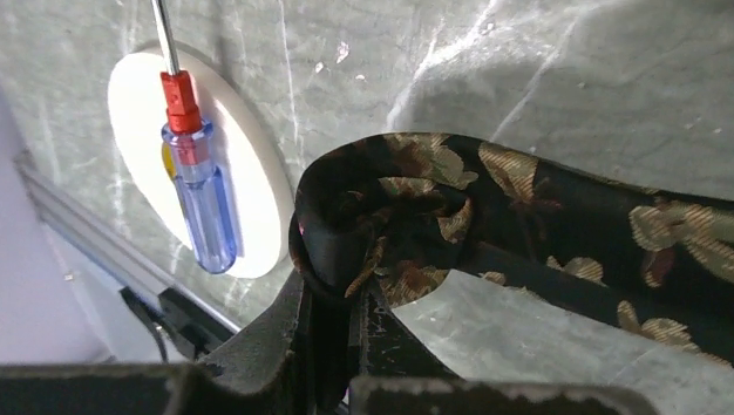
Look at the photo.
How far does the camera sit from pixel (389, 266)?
14.9cm
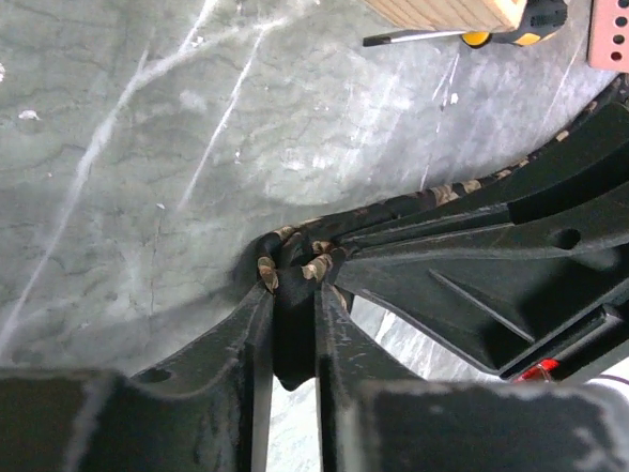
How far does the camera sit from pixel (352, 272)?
16.9cm
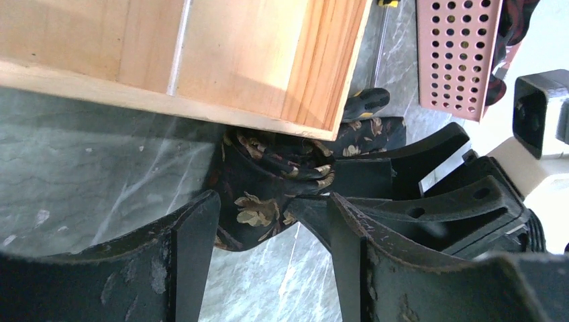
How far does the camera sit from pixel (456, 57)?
33.7cm
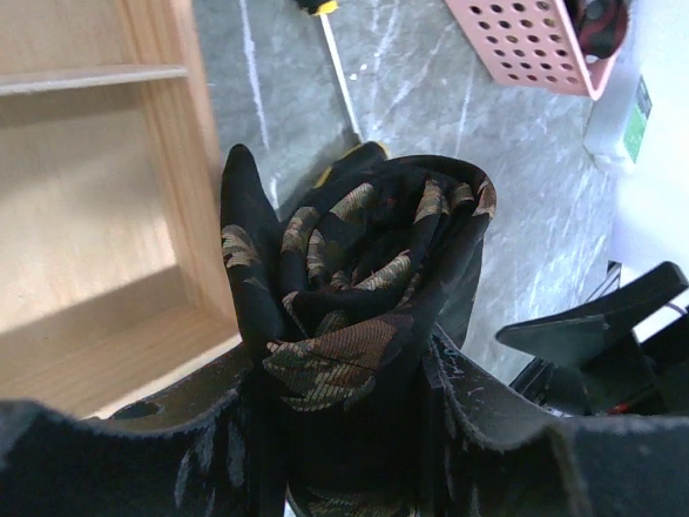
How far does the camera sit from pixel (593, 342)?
33.4cm
